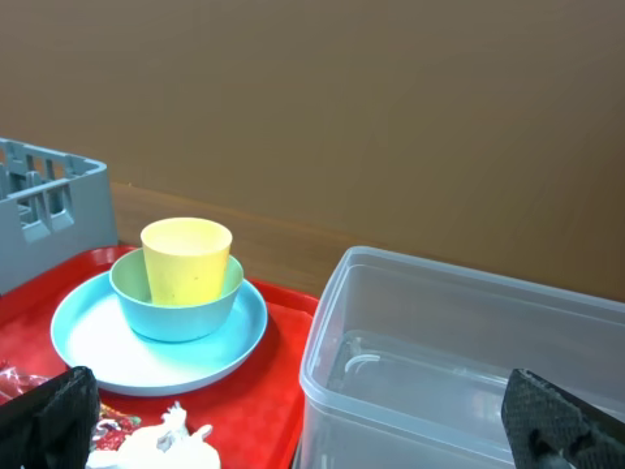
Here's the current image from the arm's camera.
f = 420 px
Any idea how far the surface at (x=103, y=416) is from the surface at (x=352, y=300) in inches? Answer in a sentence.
I get 8.4 inches.
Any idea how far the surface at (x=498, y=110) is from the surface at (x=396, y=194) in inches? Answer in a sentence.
I get 6.4 inches.
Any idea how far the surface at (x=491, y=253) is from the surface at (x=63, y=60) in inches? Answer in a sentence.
I get 27.9 inches.
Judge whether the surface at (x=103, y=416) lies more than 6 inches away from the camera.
Yep.
